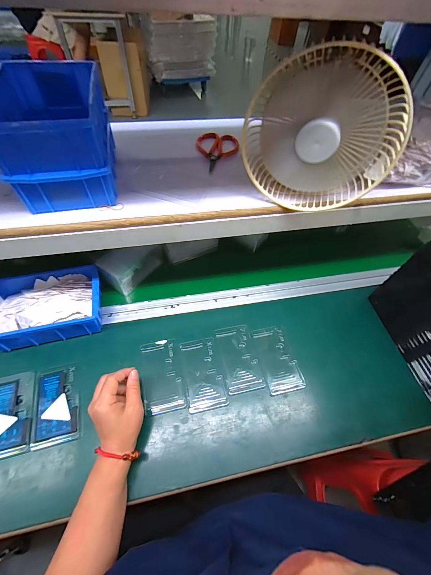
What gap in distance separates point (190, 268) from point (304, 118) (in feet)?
2.296

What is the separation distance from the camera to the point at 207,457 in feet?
1.351

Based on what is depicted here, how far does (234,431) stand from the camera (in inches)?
17.08

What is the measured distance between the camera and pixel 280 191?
0.429 meters

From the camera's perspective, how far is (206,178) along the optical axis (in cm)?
44.7

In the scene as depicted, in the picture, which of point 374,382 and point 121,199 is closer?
point 121,199

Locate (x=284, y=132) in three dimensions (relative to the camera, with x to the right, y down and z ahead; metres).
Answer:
(0.098, -0.218, 0.363)

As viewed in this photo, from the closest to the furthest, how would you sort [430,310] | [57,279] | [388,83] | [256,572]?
[256,572] < [388,83] < [430,310] < [57,279]

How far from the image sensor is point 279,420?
446mm

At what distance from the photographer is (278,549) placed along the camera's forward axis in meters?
0.219

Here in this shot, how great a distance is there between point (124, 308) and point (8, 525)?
361mm

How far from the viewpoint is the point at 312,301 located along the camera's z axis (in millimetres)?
579

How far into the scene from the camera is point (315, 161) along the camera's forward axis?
1.154 ft

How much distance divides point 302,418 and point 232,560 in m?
0.273

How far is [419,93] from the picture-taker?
25.84 inches

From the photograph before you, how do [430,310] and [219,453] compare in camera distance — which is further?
[430,310]

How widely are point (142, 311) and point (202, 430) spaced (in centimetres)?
26.2

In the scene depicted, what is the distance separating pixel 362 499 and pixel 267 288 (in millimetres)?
610

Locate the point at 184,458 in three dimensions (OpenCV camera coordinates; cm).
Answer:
(-4.9, 26.9, 40.8)

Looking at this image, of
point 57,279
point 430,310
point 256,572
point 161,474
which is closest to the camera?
point 256,572

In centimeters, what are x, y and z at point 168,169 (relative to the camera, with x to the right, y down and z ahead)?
(-8.2, -20.5, 45.1)

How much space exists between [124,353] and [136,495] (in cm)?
22.0
